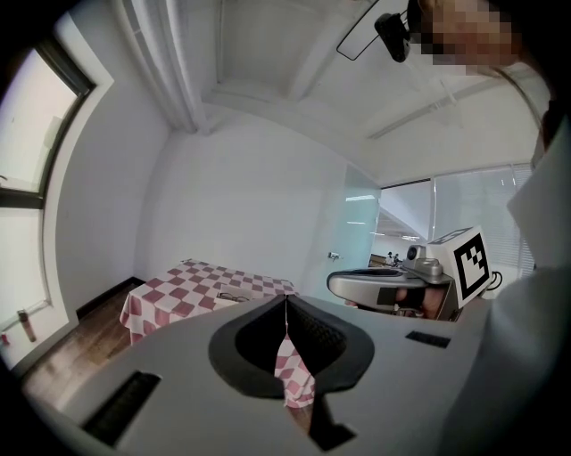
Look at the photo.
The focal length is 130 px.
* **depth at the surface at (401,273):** 0.129m.
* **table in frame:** Yep.
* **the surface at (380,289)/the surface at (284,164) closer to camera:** The surface at (380,289).
